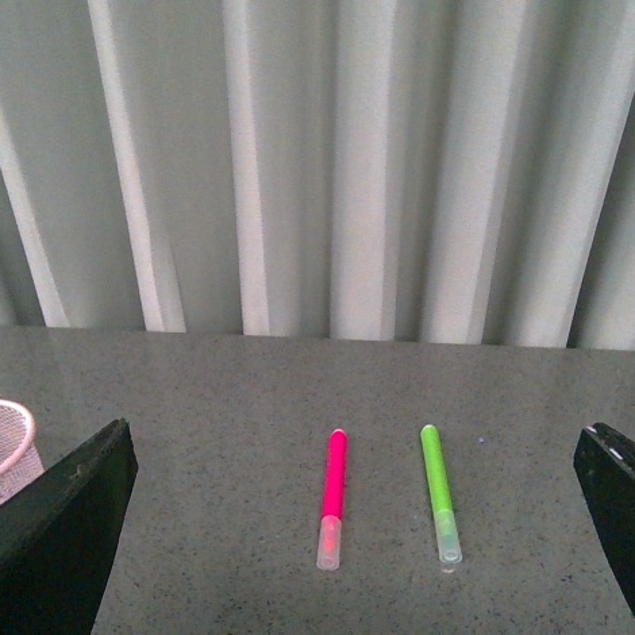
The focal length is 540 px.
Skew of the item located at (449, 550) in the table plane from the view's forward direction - 3 deg
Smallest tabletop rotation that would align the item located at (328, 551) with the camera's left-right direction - 84 deg
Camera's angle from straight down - 61 deg
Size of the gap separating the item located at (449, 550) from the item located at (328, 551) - 65 mm
